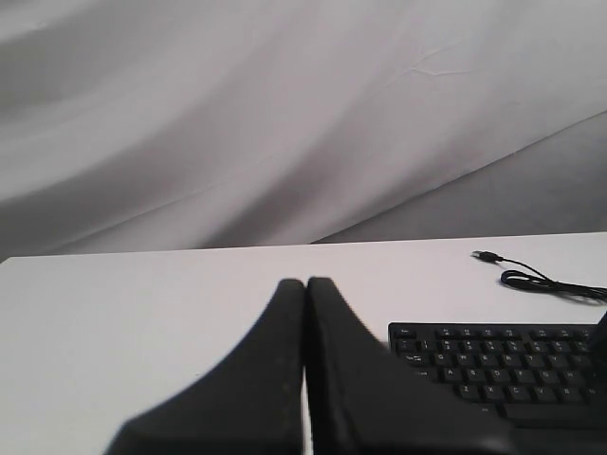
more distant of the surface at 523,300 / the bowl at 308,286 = Not in this picture.
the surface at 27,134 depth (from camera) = 28.3 inches.
